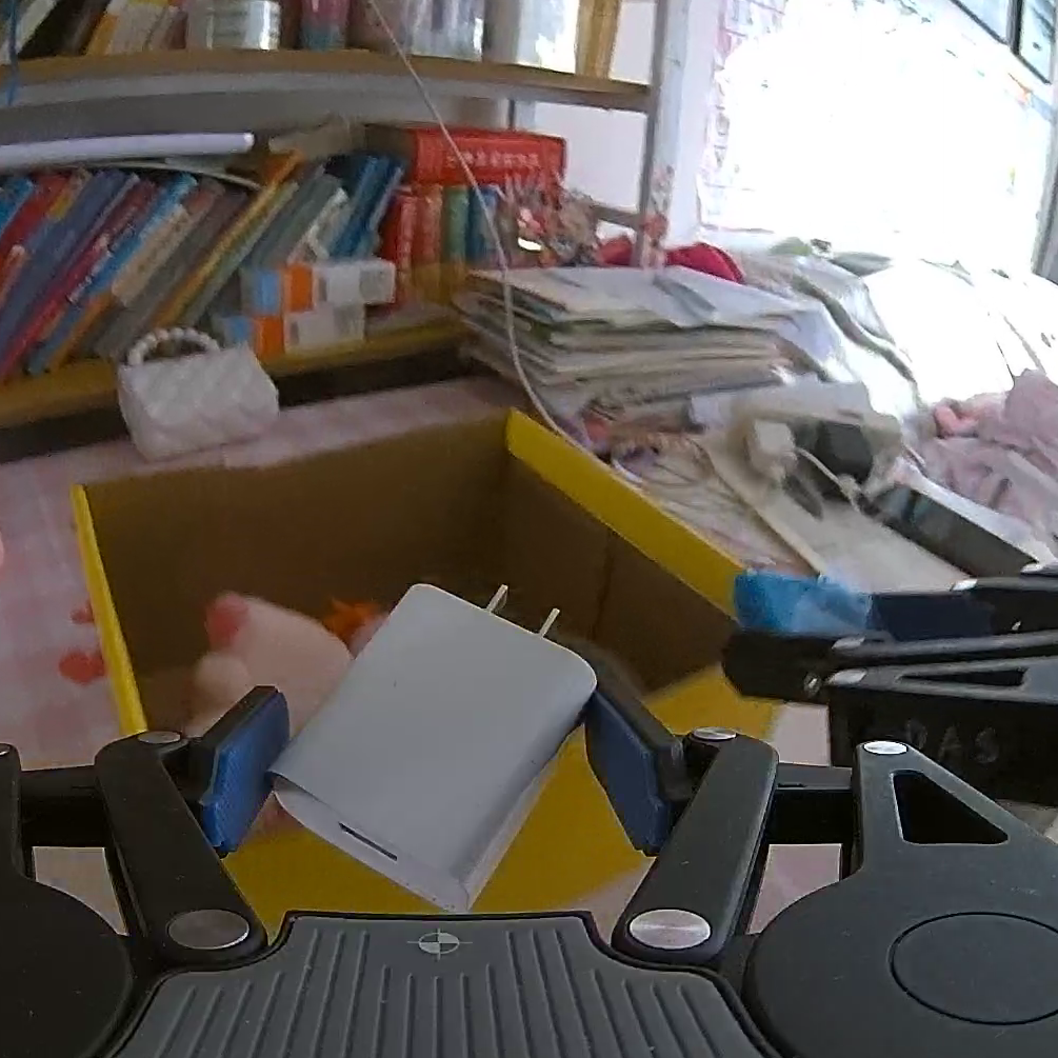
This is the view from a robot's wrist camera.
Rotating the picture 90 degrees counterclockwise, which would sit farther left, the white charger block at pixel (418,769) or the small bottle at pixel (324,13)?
The small bottle.
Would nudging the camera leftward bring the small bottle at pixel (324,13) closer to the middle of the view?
Yes.
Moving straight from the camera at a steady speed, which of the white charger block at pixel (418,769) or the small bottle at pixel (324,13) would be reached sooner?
The white charger block.
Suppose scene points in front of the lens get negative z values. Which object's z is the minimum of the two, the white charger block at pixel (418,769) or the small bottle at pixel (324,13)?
The small bottle.
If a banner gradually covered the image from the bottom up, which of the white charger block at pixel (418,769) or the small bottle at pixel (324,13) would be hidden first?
The white charger block.
